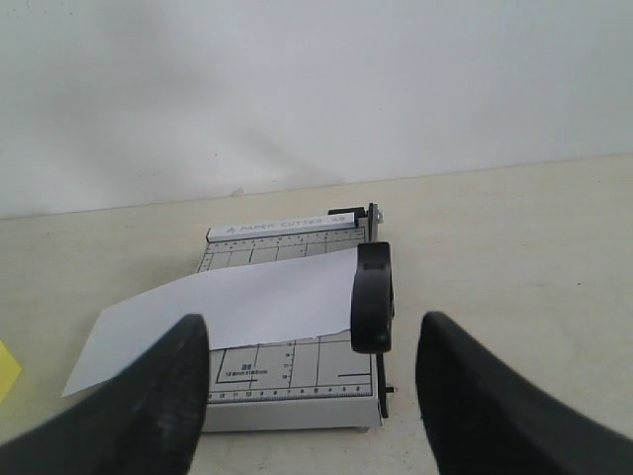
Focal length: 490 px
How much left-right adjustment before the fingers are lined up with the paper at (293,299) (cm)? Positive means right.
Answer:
-1.6
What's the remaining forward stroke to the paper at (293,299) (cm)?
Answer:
28.0
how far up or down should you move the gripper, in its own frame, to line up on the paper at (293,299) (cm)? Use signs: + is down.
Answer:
14.9
